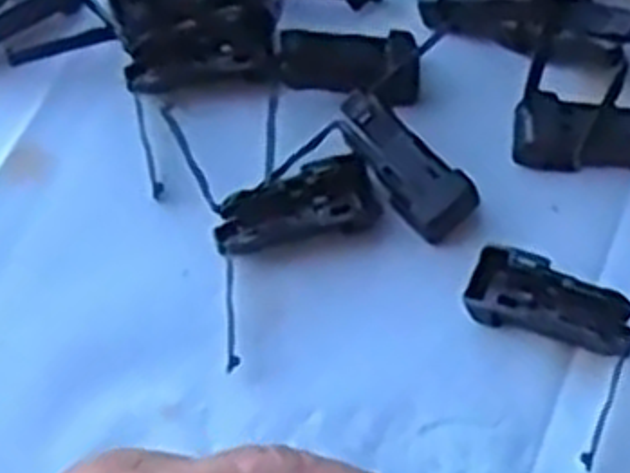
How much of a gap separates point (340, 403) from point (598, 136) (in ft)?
0.36

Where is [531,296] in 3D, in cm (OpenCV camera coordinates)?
(6.2, 1.7, 36.9)

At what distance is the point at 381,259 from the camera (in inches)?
15.03

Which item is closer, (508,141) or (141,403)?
(141,403)

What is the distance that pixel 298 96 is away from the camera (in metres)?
0.39

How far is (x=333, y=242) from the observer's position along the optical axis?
1.254 feet

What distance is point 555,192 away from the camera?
392 millimetres

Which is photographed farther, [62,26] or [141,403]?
[62,26]

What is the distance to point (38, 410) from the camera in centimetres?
35.6

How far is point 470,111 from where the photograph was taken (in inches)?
15.82

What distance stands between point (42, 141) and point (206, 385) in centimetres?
9.6

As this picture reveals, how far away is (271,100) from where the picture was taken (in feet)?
1.30

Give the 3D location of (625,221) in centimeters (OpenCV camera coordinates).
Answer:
(9.3, -0.5, 38.6)

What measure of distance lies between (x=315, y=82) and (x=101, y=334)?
100 mm

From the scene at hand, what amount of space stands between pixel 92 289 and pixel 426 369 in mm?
99

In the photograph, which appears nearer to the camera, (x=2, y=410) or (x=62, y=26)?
(x=2, y=410)

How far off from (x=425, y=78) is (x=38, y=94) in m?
0.12

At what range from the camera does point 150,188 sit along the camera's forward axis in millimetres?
388

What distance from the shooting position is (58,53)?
40.8 cm

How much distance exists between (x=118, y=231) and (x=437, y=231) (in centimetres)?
9.4

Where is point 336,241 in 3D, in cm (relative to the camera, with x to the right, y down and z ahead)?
(0.6, 0.1, 38.2)
